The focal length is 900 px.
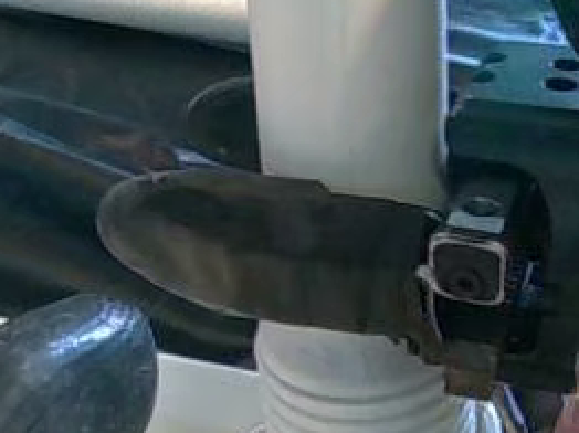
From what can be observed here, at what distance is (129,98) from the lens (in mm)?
442

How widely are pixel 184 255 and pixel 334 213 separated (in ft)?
0.093

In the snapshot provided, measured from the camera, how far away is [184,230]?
158mm

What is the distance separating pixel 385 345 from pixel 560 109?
5.7cm

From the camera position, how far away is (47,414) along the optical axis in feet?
0.249

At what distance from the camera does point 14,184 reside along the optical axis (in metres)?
0.353

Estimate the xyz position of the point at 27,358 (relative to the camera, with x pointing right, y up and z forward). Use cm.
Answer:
(-2.2, -1.2, 7.8)

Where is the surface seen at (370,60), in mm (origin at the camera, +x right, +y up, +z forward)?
(14, 26, 149)

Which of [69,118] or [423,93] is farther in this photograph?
[69,118]

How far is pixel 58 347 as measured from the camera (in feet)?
0.266

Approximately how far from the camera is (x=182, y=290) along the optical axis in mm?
165

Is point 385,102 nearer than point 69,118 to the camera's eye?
Yes

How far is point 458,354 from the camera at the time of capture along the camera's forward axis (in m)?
0.150

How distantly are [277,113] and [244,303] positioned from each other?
0.034 meters

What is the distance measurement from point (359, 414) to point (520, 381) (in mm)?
42

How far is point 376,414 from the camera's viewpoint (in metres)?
0.185

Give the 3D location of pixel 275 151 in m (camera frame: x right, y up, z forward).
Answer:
(-0.002, 0.012, 0.165)

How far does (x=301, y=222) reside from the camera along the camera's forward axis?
0.152 meters
